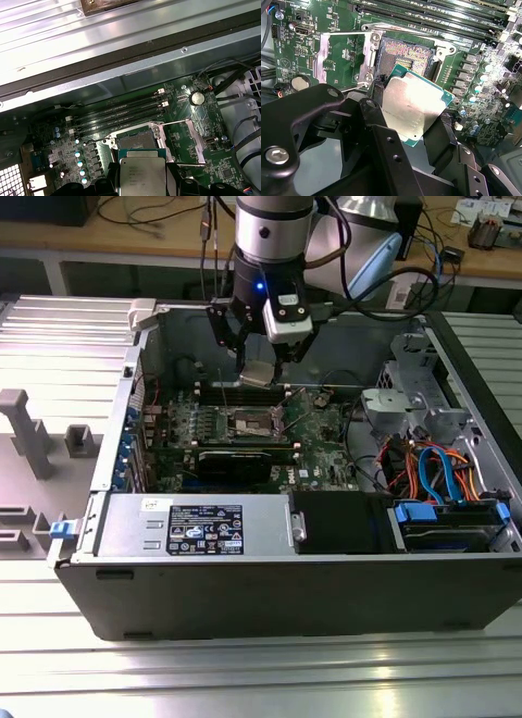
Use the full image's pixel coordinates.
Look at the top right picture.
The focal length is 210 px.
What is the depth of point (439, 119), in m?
0.143
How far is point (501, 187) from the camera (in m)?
0.102
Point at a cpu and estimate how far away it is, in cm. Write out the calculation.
Pixel: (414, 105)
Opposite edges: (383, 92), (434, 121)
Size in the image = sqrt((434 - 383)^2 + (121 - 92)^2) = 59 px
True size: about 4.1 cm
Depth = focal length * true size / size in the image = 210 * 4.1 / 59 = 14.6 cm
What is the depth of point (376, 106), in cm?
11.9
